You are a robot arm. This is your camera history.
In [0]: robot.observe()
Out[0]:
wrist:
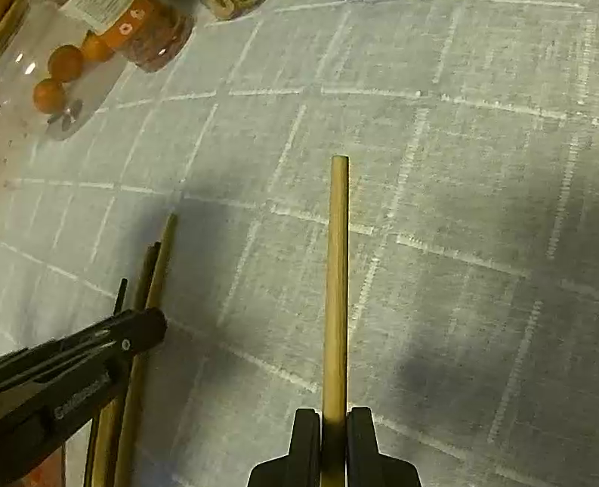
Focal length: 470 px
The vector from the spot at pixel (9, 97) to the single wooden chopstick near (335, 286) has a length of 39.7 centimeters.
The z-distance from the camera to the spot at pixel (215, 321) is 22.8 centimeters.
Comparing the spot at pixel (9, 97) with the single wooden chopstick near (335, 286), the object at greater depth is the spot at pixel (9, 97).
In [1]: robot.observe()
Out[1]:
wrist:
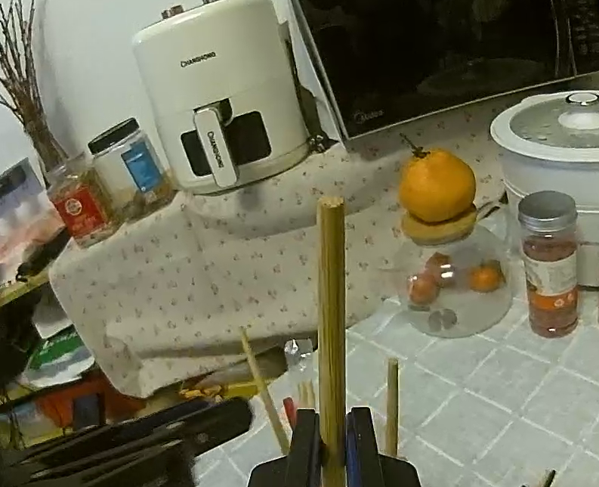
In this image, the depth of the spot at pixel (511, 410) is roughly 38.2 centimeters.
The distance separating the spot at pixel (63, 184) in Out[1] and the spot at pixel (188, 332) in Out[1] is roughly 33.4 centimeters.
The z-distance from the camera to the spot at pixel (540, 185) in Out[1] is 43.1 centimeters.
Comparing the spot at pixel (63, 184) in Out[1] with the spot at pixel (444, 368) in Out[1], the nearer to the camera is the spot at pixel (444, 368) in Out[1].
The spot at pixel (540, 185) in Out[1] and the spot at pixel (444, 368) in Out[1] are 21.8 centimeters apart.
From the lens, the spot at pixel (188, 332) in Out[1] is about 77.9 centimeters away.
